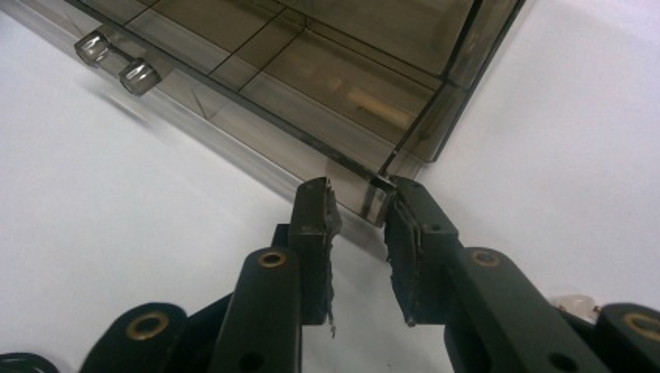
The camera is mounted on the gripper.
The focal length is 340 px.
<question>which is deeper pixel (512, 101) or pixel (525, 249)</question>
<answer>pixel (512, 101)</answer>
<question>distance from camera to pixel (575, 313)? [m] Digits only.</question>
<answer>0.098</answer>
<question>which is nearer, pixel (592, 31) or pixel (109, 246)</question>
<answer>pixel (109, 246)</answer>
